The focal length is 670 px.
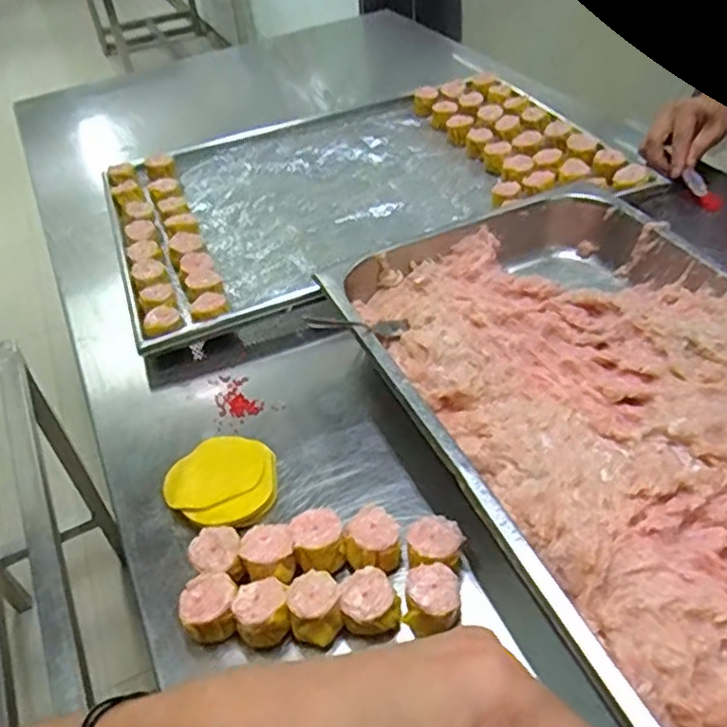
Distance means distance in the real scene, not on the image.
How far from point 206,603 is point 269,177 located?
0.638m

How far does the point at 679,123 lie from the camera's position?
2.663 feet

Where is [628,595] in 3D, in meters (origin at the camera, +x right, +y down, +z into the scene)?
(0.157, 0.137, 0.394)

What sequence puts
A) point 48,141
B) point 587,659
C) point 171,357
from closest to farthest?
1. point 587,659
2. point 171,357
3. point 48,141

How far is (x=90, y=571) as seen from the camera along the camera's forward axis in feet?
4.776

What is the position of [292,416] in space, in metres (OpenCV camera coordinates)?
(-0.064, 0.047, 0.599)

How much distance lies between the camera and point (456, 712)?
20.2cm

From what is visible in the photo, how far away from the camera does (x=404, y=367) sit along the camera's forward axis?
0.564 m

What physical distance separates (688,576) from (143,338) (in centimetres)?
50.9

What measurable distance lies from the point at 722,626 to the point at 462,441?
201 mm

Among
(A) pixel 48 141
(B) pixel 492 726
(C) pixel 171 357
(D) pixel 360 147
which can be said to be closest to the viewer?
(B) pixel 492 726

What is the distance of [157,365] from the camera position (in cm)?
66.8

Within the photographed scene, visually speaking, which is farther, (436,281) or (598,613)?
(436,281)

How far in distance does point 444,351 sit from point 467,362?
21 millimetres

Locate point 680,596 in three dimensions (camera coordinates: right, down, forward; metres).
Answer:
(0.184, 0.136, 0.389)

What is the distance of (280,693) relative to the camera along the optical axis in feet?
0.748

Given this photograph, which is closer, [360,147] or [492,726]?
[492,726]

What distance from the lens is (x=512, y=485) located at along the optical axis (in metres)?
0.463

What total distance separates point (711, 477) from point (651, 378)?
0.340 feet

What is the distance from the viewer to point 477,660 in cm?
21.3

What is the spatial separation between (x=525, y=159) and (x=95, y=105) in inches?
33.71

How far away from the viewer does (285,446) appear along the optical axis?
1.874 ft

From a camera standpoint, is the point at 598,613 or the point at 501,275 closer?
the point at 598,613
